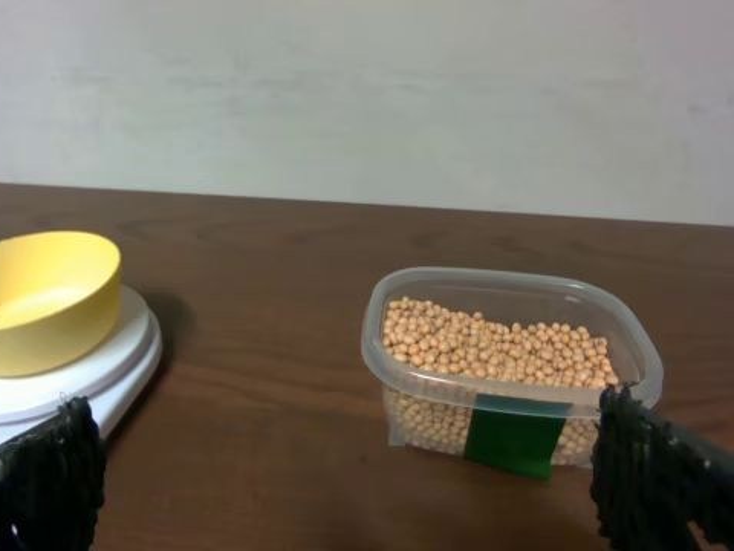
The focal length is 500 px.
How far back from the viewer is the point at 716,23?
500 millimetres

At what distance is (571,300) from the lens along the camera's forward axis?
0.329 m

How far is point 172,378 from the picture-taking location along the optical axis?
0.349 m

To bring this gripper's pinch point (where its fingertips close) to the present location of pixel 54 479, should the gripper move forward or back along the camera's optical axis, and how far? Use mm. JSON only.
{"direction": "back", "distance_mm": 19}

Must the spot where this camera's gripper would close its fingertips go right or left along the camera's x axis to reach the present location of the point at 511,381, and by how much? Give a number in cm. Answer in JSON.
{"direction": "right", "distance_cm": 7.8}

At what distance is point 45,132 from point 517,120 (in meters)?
0.584

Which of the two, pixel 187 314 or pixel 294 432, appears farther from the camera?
pixel 187 314

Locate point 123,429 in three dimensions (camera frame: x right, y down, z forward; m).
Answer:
(-0.156, 0.098, 0.308)

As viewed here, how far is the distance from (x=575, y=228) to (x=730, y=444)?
296mm

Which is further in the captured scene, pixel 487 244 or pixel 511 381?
pixel 487 244

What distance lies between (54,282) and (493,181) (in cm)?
46.7

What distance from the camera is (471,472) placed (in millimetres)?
287

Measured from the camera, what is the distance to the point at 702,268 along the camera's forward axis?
491 millimetres

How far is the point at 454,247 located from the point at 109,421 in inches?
14.04

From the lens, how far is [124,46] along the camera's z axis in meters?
0.549

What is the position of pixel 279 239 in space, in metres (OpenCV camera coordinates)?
(-0.095, -0.039, 0.533)

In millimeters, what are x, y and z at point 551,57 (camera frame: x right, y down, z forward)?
(191, -227, 523)

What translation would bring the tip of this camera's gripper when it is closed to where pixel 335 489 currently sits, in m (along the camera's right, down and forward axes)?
(-0.012, 0.085, 0.181)

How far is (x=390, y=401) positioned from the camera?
28.1cm

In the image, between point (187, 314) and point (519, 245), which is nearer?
point (187, 314)

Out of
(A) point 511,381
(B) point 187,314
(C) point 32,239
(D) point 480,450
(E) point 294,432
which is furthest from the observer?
(B) point 187,314

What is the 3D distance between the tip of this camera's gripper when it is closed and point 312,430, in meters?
0.227

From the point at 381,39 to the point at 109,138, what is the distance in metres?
0.360

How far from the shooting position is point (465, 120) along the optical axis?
1.845 feet

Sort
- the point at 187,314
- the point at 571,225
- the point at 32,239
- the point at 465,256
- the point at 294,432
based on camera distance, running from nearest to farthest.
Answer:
the point at 294,432 → the point at 32,239 → the point at 187,314 → the point at 465,256 → the point at 571,225

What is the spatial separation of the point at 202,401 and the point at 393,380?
0.149 m

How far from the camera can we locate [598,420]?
24.6cm
